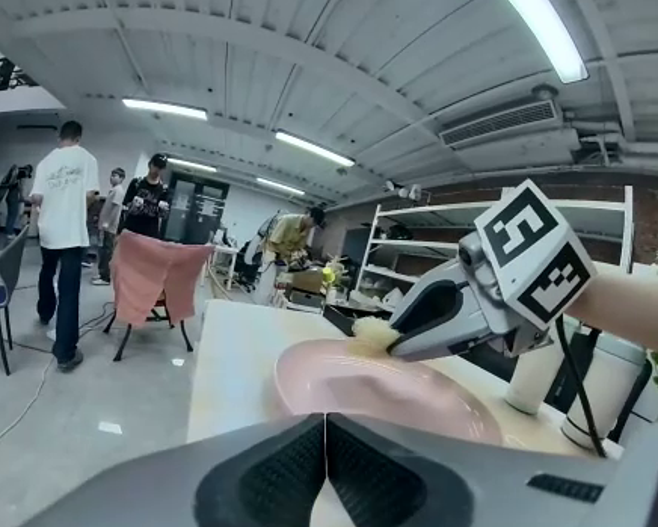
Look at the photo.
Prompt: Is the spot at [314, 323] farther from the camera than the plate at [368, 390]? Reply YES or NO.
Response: YES

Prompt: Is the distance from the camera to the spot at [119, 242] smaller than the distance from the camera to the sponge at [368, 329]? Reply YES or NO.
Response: NO

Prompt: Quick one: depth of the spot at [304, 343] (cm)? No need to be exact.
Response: 28 centimetres

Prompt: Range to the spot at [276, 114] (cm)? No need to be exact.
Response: 312 centimetres

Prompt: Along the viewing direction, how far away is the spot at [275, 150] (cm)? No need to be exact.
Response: 436 centimetres

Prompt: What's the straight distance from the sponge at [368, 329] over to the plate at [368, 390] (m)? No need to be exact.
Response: 0.10 metres

